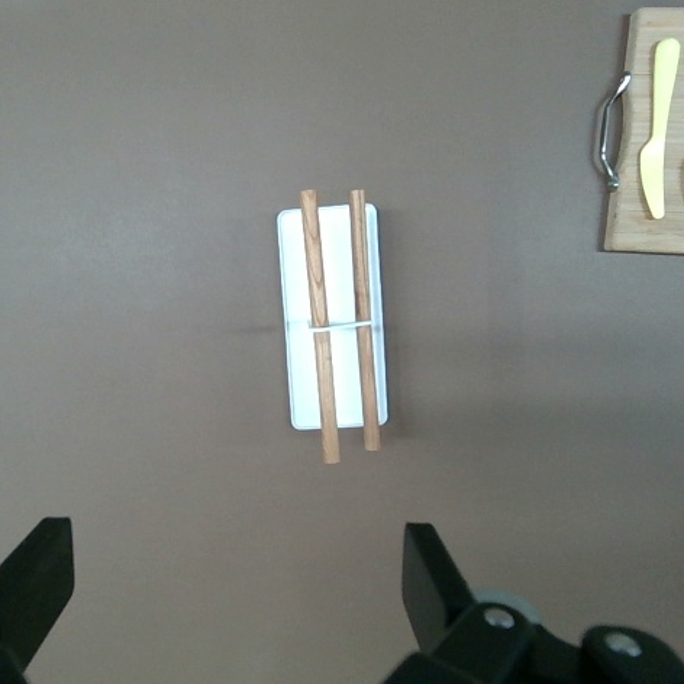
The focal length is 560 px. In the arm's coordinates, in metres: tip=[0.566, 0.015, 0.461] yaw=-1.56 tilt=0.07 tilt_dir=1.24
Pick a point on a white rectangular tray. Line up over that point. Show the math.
White rectangular tray: pixel (334, 316)
Spot straight below the gripper: (294, 372)
Offset right in the image ≈ 0.042 m
Offset up in the image ≈ 0.062 m
Image right, in the arm's axes = (cos(yaw), sin(yaw)) = (cos(-1.56), sin(-1.56)) = (0.011, -1.000)
Image up, in the arm's axes = (-sin(yaw), cos(yaw)) = (1.000, 0.011)
Move = offset right * image right + offset up * image up = 0.042 * (0.011, -1.000) + 0.062 * (1.000, 0.011) = (0.062, -0.041) m
New position = tip + move = (0.566, 0.015) + (0.062, -0.041) = (0.628, -0.026) m
Distance to move = sqrt(0.062^2 + (-0.041)^2) = 0.074 m
Lined up to begin with (within 0.02 m)? 0.074 >= 0.02, so no
